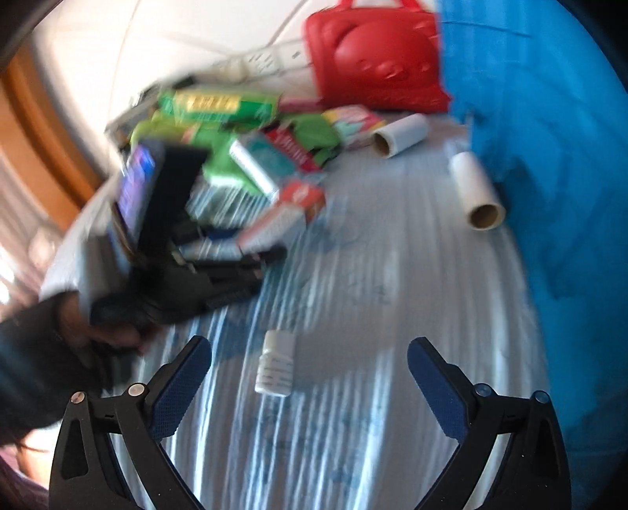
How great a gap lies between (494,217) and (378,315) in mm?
168

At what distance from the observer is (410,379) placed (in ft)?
0.559

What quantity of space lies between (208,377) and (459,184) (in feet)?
1.123

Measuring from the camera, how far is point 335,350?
0.649 ft

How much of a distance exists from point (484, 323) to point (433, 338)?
0.054 meters

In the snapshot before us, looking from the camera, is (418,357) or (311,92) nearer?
(418,357)

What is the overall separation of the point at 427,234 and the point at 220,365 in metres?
0.252

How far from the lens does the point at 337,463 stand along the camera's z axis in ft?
0.473

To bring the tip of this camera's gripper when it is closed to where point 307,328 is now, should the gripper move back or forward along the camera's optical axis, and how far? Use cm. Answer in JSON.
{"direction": "forward", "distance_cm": 8.5}

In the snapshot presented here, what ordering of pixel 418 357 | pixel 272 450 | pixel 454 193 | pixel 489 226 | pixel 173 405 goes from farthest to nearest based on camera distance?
1. pixel 454 193
2. pixel 489 226
3. pixel 272 450
4. pixel 418 357
5. pixel 173 405

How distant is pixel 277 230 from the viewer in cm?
22.4

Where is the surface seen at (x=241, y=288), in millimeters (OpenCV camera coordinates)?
(-56, 17, 192)

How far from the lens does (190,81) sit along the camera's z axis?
410 mm

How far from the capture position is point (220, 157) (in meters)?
0.298

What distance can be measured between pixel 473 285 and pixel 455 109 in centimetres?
20.7

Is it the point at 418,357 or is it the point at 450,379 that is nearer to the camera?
the point at 450,379

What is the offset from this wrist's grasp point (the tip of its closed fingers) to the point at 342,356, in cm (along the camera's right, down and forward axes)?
(2.7, 3.8, 6.5)

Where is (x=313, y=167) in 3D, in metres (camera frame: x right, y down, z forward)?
(0.005, -0.132, 0.301)

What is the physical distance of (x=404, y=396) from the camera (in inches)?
6.45

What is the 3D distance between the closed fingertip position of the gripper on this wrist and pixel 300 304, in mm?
100

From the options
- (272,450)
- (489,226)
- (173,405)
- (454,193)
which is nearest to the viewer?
(173,405)

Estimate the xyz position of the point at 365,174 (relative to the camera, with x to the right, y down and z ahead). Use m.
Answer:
(0.076, -0.127, 0.309)

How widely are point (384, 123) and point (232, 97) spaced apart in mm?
231

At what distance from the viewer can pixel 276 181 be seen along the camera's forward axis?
0.270m

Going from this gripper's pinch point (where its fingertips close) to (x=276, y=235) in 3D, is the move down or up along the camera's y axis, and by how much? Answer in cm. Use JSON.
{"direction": "up", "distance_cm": 6.6}

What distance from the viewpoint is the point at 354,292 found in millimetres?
223

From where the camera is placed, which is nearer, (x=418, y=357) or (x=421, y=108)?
(x=418, y=357)
